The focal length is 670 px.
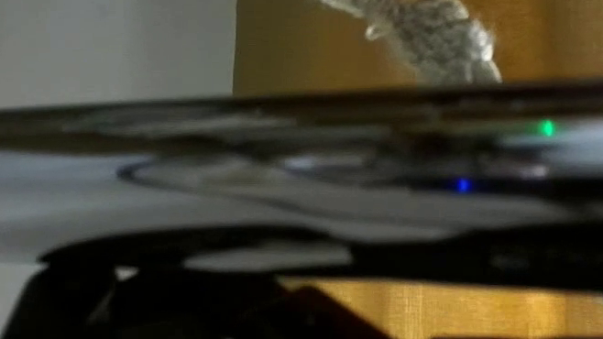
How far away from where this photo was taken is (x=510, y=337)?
2.746 feet

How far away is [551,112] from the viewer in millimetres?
77

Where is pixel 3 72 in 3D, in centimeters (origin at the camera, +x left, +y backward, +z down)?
(65.8, -149.0, -21.5)

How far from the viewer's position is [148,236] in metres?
0.10

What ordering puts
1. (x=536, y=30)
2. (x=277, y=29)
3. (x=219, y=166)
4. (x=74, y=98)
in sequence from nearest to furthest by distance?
(x=219, y=166) < (x=536, y=30) < (x=277, y=29) < (x=74, y=98)

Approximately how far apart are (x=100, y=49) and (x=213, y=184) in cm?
138.5

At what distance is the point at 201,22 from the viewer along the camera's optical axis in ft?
4.28

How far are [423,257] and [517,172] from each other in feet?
0.06

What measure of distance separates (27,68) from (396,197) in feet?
5.01

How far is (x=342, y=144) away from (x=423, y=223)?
1.5cm

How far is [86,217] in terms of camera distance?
0.10 m

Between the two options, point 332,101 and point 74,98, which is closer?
point 332,101

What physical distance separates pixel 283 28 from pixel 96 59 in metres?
0.55

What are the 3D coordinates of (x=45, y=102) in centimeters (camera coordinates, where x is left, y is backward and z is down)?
(54.3, -143.3, -14.4)

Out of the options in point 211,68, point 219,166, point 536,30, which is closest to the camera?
point 219,166

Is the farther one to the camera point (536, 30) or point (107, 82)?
point (107, 82)

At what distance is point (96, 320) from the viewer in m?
0.10

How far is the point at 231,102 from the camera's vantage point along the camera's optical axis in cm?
10.0

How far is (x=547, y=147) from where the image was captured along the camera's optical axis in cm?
7.6

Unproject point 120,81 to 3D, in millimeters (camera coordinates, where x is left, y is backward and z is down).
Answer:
(367, -1363, -181)

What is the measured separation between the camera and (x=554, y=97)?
7.8cm

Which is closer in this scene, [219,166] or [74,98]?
[219,166]
